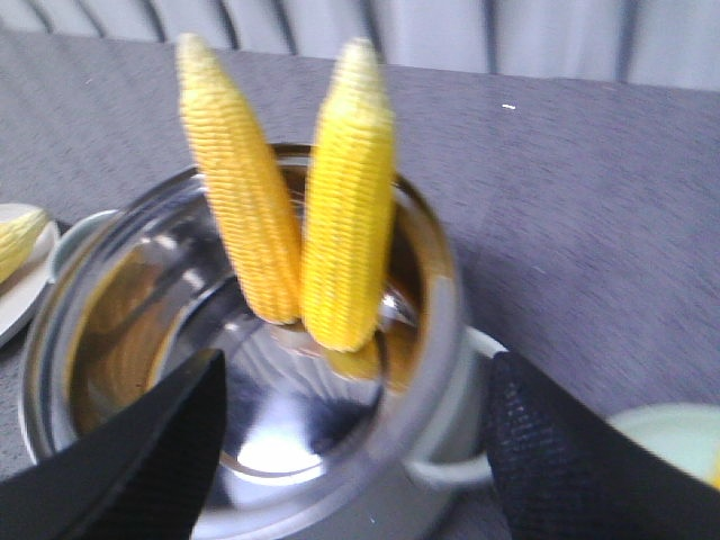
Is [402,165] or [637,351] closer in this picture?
[637,351]

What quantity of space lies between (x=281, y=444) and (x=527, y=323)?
0.19m

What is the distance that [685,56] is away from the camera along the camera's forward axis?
495 millimetres

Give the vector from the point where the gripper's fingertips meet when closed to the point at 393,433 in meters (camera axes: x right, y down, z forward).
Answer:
(0.013, 0.047, 0.115)

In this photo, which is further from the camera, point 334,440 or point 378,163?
point 334,440

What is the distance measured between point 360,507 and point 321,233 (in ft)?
0.44

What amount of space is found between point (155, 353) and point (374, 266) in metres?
0.18

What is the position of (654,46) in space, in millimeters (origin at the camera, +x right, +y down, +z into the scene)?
(261, -184, 499)

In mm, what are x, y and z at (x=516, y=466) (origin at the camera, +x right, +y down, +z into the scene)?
(28, 39, 101)

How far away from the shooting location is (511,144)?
1.725 ft

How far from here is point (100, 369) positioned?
0.35 meters

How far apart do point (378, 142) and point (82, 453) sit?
207mm

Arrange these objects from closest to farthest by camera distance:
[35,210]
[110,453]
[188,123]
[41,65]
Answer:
[110,453]
[188,123]
[35,210]
[41,65]

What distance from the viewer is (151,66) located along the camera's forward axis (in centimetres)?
76.6

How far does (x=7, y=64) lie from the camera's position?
34.57 inches

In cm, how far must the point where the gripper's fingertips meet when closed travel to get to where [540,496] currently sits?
4.2

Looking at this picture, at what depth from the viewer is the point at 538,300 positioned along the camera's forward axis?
0.41m

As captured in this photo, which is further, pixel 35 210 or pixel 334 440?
pixel 35 210

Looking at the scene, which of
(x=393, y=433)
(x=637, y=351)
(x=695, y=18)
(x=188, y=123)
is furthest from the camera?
(x=695, y=18)

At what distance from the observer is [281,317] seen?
370 mm

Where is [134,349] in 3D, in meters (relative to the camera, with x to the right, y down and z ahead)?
(-0.152, 0.065, 0.374)

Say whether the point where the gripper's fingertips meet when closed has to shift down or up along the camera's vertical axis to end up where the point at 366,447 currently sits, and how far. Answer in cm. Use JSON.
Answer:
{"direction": "down", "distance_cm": 5.2}

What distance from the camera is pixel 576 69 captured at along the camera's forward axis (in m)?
0.54

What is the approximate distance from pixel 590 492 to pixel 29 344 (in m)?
0.33

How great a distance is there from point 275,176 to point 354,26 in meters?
0.36

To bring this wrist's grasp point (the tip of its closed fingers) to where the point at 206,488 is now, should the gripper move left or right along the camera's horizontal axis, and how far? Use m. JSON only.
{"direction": "left", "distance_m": 0.030}

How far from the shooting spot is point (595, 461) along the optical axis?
0.08 meters
